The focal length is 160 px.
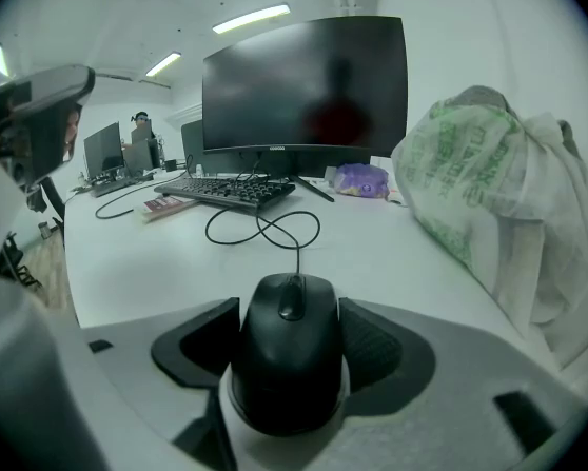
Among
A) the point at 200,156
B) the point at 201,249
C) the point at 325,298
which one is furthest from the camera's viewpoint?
the point at 200,156

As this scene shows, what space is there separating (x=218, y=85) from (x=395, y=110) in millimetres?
528

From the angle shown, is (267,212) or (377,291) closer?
(377,291)

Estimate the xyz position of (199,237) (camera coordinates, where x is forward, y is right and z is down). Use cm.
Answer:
(21.9, -14.2, 0.5)

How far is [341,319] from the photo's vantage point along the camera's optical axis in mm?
86

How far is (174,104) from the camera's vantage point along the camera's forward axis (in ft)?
10.329

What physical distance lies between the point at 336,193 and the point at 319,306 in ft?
1.259

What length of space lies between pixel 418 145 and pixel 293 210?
0.778 feet

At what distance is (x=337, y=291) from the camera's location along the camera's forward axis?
0.486 feet

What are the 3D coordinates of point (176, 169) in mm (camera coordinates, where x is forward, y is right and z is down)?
(739, -681, -375)

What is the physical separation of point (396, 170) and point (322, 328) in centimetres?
28.4

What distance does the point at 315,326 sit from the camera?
8.1cm

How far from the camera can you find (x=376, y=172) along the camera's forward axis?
397 mm

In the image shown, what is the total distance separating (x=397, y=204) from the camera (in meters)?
0.362

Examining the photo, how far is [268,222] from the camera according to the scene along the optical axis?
0.855 feet

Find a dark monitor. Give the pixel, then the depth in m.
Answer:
(307, 84), 0.296 m

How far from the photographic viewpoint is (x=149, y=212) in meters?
0.243

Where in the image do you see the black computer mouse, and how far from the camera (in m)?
(288,362), 0.067 m

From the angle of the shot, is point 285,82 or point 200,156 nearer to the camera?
point 285,82
